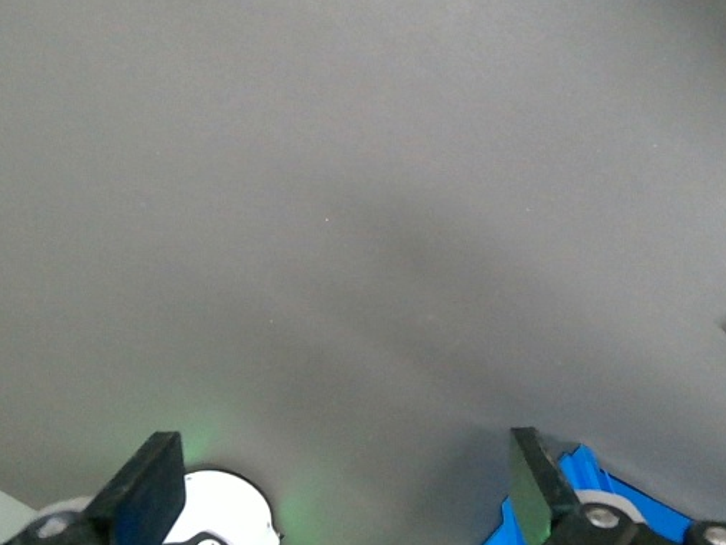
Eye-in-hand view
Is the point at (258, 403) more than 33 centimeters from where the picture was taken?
yes

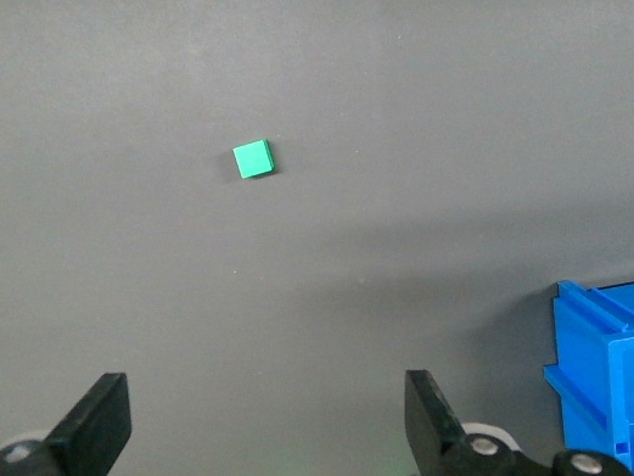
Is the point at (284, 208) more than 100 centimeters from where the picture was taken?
no

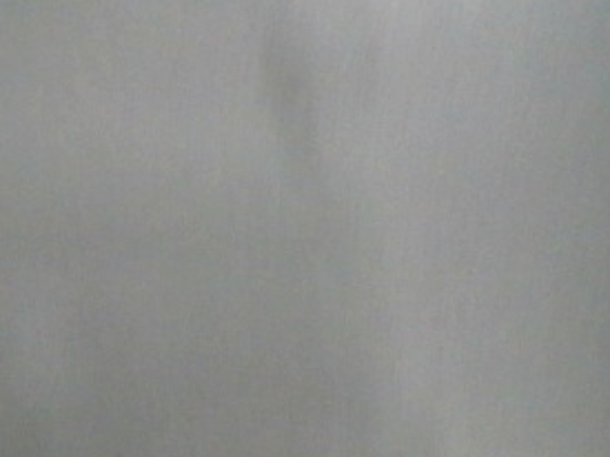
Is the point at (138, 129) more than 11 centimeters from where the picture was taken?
yes

